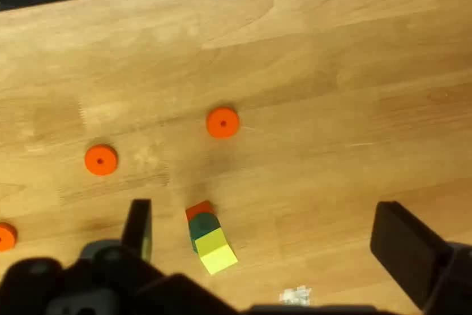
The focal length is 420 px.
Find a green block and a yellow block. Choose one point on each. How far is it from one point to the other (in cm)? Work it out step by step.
Green block: pixel (203, 224), depth ≈ 48.2 cm
Yellow block: pixel (216, 254), depth ≈ 44.6 cm
Offset across the image ≈ 2.9 cm
Depth offset = 48.2 - 44.6 = 3.6 cm
Straight-line distance = √(offset across the image² + depth offset²) = √(2.9² + 3.6²) = 4.6 cm
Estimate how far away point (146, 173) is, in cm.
50.0
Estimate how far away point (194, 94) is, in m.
0.469
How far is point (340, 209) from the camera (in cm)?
56.1
